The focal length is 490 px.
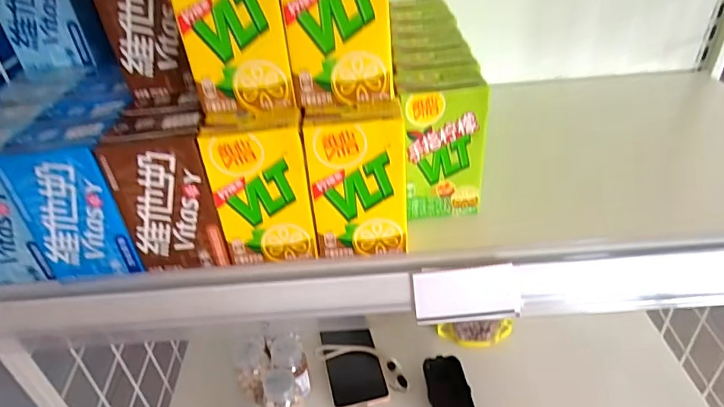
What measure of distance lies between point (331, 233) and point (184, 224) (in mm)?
103

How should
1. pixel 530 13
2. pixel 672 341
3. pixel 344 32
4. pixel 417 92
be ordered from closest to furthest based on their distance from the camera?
pixel 344 32 → pixel 417 92 → pixel 530 13 → pixel 672 341

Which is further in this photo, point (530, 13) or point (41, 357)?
point (530, 13)

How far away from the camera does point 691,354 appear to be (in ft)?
2.201

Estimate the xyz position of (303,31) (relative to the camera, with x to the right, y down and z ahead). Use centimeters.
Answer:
(-3.6, -10.6, 30.4)

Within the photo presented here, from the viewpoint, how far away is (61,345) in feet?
1.497

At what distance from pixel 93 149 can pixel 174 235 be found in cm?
7.8

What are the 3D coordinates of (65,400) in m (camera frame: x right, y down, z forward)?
(-0.280, 0.186, 0.452)

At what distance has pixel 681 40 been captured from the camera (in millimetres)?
583

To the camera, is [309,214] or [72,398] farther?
[72,398]

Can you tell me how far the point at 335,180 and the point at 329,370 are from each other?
0.426 meters

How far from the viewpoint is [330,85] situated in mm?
323

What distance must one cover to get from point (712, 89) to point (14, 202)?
0.718 meters

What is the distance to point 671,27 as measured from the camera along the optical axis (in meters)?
0.572

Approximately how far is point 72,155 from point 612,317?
761mm

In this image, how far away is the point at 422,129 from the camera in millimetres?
354

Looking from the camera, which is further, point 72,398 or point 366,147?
point 72,398

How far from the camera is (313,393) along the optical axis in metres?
0.658

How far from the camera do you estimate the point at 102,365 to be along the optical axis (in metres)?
0.524

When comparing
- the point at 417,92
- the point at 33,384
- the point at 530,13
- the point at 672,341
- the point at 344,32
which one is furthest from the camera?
the point at 672,341

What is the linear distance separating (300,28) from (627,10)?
428 mm

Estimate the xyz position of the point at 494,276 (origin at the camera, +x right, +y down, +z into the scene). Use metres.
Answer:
(0.093, 0.052, 0.345)

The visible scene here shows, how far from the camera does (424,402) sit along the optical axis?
2.082 ft
